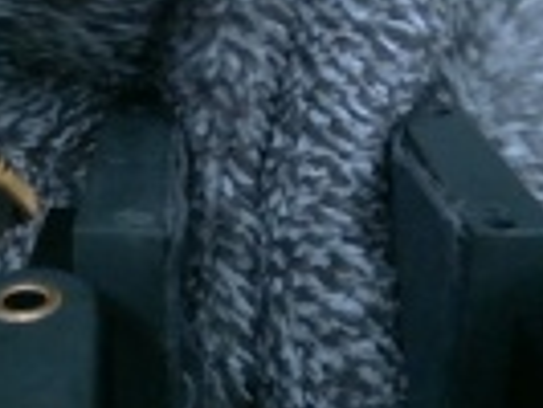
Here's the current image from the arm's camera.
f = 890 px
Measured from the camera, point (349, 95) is 8.8 cm away.
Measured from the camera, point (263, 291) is 8.8 cm away.
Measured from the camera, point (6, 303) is 6.8 cm away.
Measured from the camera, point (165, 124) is 8.7 cm away.
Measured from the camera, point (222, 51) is 8.4 cm away.
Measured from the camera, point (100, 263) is 7.2 cm away.
